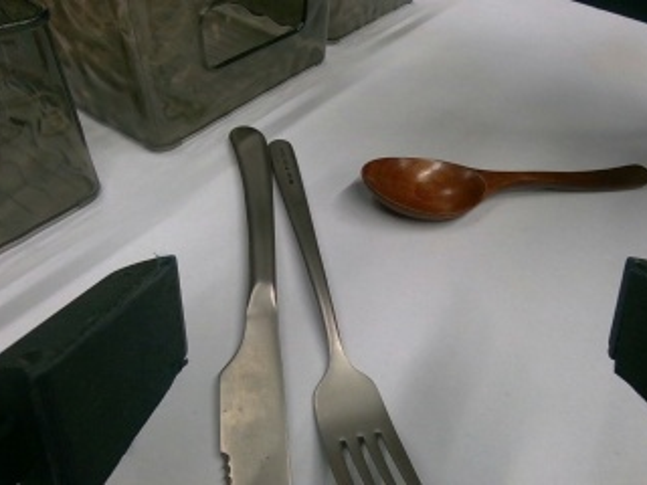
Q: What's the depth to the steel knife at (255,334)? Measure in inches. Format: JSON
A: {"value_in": 6.5}
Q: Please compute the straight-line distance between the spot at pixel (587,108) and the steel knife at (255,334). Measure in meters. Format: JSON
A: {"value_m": 0.291}
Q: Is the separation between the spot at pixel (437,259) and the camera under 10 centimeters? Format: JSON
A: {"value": false}
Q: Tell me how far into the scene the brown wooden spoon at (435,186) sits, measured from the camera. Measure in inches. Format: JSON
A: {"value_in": 8.4}
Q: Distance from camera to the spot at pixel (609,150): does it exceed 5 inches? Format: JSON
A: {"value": true}
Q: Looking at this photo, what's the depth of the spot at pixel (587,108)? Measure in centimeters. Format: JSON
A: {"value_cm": 30.5}
